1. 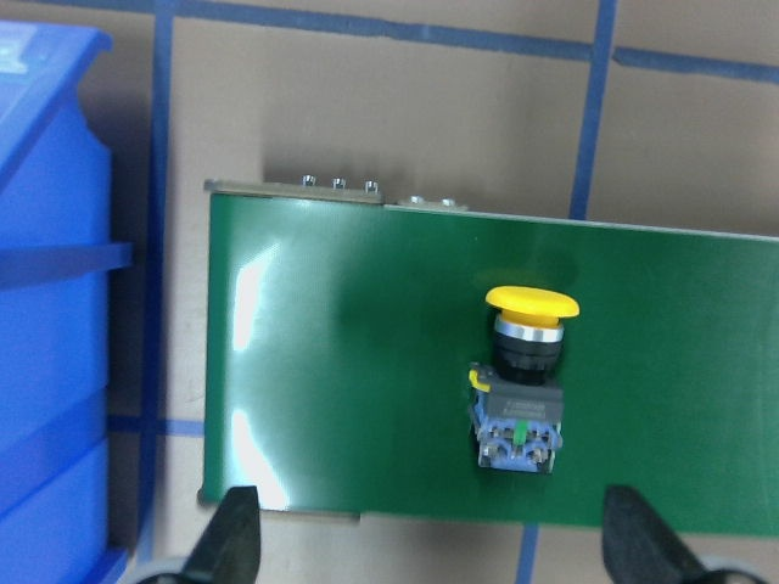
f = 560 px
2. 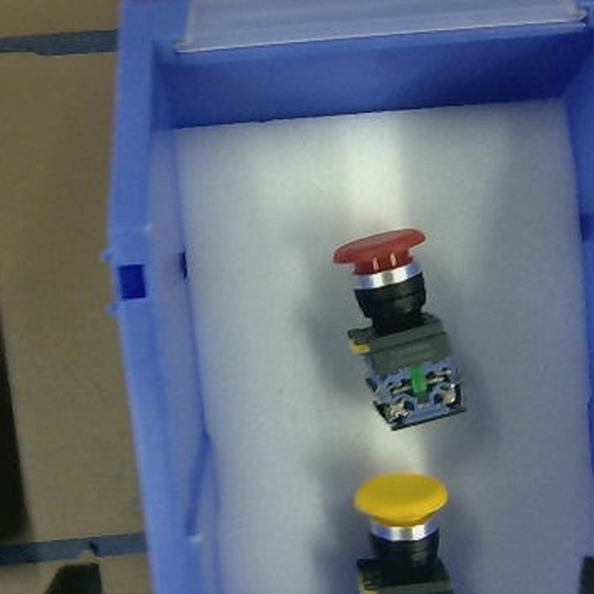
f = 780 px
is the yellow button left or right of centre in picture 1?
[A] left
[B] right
B
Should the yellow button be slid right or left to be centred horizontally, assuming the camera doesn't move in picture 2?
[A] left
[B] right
A
